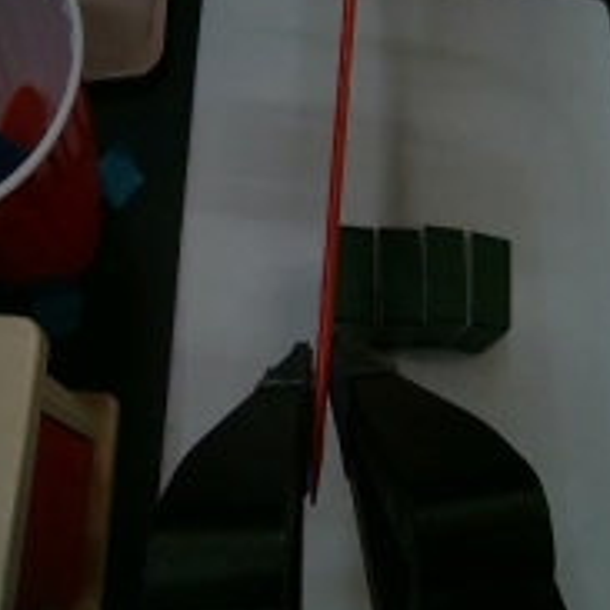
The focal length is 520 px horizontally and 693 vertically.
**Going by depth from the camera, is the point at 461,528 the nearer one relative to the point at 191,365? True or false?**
true

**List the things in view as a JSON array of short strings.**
["black gripper jaws", "thin red object", "dark green blocks", "white surface", "red container with a white rim", "blue tape-like pieces", "beige-framed object with a red panel", "pale object with a rounded corner"]

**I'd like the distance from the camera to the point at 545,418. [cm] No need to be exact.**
27

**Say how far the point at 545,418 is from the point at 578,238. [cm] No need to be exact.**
9

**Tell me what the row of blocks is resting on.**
The blocks are resting on a white surface.

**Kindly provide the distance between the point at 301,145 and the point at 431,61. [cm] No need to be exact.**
10

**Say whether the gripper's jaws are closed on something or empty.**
The jaws are closed on a thin red object.

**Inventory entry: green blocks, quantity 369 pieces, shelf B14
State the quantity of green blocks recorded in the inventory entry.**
The recorded quantity is 369 pieces.

